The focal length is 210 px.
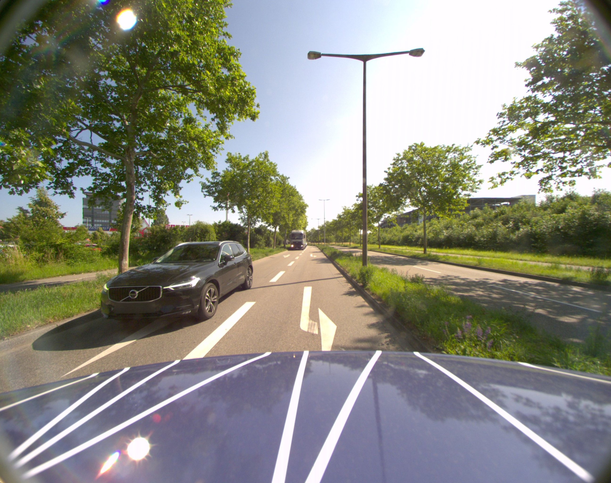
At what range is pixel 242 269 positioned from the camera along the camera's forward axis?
21.9 ft

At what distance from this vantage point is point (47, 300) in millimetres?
4672

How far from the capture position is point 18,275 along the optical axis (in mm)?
9555

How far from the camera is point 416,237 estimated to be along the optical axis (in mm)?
46141

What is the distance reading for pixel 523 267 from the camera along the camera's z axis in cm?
1244

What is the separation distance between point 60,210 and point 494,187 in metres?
32.3

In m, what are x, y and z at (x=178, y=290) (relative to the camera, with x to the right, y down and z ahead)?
(-2.27, 0.83, 3.80)

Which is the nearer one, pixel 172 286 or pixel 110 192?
pixel 172 286

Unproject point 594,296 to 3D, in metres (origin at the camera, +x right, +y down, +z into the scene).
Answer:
(9.11, 1.65, 6.79)

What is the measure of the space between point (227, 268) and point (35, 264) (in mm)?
12439

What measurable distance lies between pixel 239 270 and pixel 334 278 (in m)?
4.53

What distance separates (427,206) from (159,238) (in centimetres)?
2533

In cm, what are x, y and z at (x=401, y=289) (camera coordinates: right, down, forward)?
(269, 129, 607)

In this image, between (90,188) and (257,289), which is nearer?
(257,289)

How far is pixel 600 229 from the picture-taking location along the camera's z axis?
16.7 m

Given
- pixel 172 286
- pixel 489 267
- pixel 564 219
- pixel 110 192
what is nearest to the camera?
pixel 172 286

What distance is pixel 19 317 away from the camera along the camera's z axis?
4.16m

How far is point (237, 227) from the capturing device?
36263mm

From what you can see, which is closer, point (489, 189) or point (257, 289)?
point (257, 289)

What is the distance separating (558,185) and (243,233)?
136ft

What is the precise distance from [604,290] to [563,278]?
68.0 inches

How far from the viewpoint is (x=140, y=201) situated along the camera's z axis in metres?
9.62

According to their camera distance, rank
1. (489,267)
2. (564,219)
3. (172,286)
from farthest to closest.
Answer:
(564,219) → (489,267) → (172,286)
